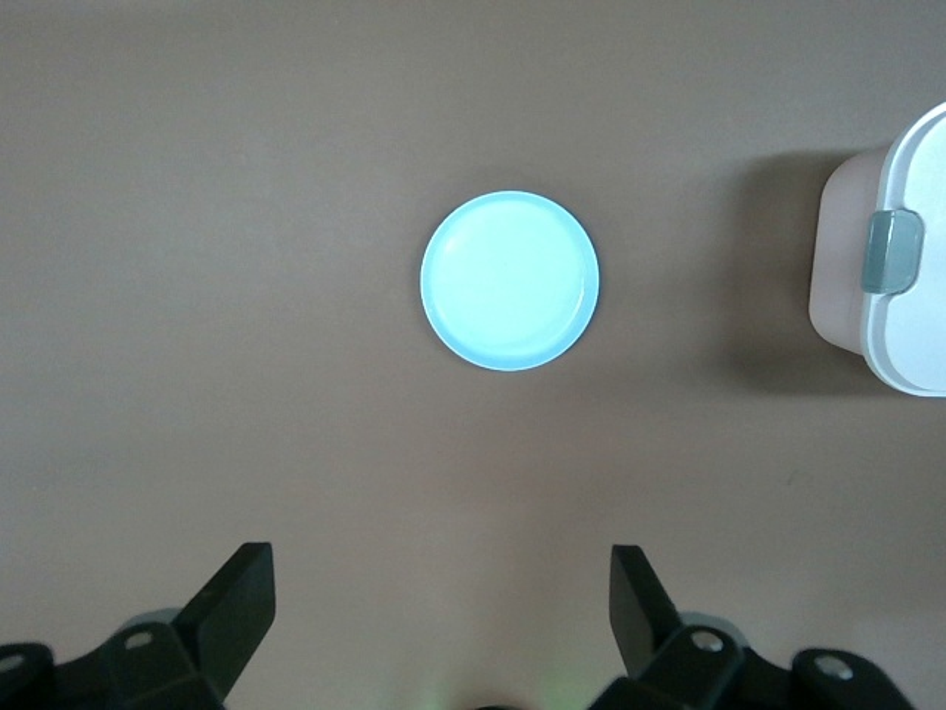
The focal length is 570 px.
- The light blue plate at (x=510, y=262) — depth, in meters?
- approx. 0.606 meters
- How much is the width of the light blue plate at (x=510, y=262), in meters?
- approx. 0.186 meters
